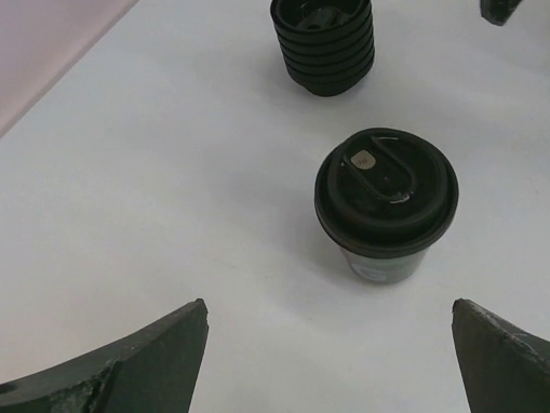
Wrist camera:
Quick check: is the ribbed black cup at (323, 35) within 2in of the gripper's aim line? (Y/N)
Y

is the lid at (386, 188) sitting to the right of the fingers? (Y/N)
Y

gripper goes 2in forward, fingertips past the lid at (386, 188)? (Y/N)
N

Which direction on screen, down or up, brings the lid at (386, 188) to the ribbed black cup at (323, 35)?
Up

